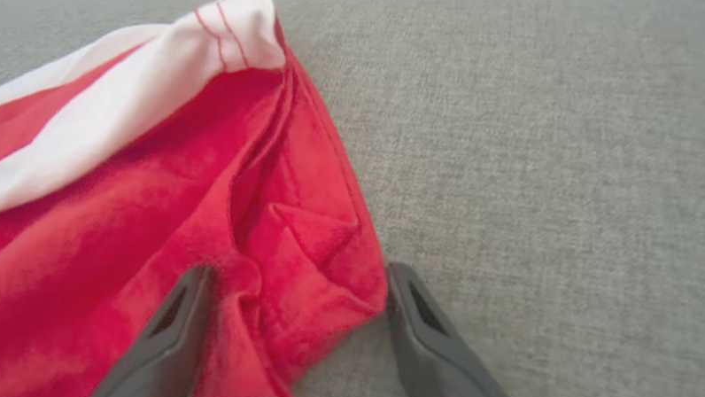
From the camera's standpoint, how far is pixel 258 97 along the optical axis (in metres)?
0.153

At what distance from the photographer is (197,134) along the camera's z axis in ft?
0.495

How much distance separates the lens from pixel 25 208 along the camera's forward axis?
0.472ft

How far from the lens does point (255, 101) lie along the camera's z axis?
15.2cm
